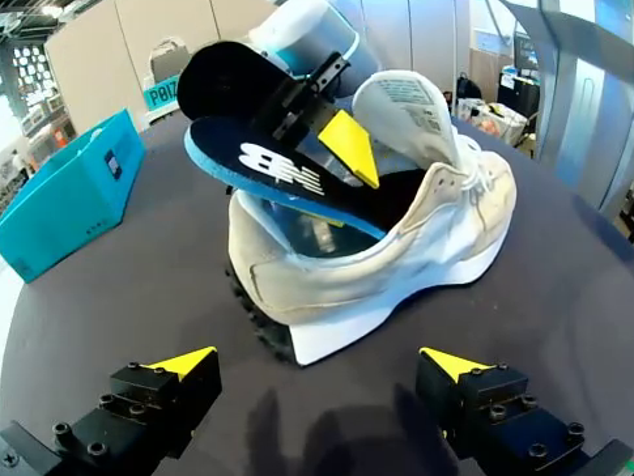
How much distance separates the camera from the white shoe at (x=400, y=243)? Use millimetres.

about 148 millimetres

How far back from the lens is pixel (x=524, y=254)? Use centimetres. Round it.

about 22 centimetres

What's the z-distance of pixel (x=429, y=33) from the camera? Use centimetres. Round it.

about 187 centimetres

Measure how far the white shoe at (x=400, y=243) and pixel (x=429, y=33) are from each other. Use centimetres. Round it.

about 274 centimetres

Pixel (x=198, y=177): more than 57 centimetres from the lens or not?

no

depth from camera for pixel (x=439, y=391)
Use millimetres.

about 76 millimetres

